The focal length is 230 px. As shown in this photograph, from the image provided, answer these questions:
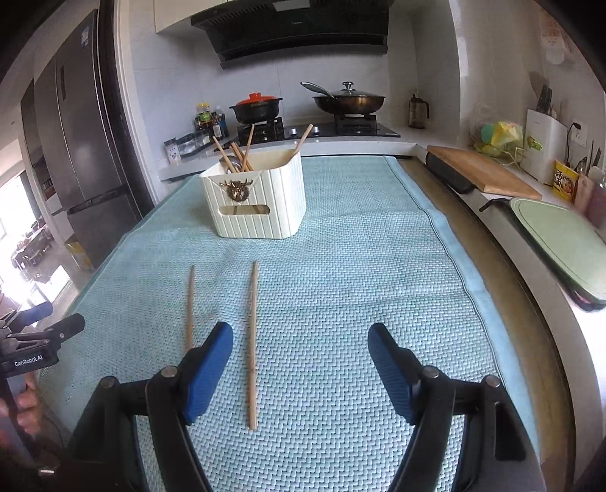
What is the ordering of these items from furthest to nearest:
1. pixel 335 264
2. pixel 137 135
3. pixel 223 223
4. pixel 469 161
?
1. pixel 137 135
2. pixel 469 161
3. pixel 223 223
4. pixel 335 264

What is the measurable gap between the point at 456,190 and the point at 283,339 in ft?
1.577

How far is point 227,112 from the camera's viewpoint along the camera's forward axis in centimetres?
113.4

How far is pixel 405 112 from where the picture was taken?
101.9 centimetres

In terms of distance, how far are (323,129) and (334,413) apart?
104.7 centimetres

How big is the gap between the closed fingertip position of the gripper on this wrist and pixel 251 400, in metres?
0.123

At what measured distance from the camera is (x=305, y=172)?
649 millimetres

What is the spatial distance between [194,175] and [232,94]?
2.216 feet

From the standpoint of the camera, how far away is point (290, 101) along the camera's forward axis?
1084 millimetres

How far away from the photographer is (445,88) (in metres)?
0.636

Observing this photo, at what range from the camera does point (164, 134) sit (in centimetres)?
81.4

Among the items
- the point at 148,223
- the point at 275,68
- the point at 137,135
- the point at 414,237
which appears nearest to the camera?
the point at 414,237

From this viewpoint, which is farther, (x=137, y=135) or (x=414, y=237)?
(x=137, y=135)

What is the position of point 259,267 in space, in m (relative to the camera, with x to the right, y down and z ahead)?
(-0.059, 0.009, 0.343)

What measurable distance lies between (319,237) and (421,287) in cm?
18.6

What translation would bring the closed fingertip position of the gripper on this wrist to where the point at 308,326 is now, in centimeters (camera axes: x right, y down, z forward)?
(0.9, 3.7, 12.9)

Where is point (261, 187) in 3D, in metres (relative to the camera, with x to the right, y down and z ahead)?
(-0.058, -0.113, 0.337)

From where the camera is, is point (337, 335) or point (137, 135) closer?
point (337, 335)

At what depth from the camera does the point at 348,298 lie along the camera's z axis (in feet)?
0.934

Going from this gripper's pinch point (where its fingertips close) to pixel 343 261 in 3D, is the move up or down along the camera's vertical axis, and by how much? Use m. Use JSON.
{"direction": "up", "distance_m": 0.037}

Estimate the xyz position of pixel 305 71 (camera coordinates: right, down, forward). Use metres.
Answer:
(0.033, -1.038, 0.953)

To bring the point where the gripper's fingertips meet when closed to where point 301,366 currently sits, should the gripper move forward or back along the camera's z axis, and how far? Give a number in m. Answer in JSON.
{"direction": "forward", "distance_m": 0.092}

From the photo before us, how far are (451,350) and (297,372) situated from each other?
0.170 metres

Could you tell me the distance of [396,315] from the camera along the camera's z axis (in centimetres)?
25.0

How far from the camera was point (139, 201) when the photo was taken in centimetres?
85.1

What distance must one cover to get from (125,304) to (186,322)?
15.4 centimetres

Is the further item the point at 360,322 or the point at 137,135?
the point at 137,135
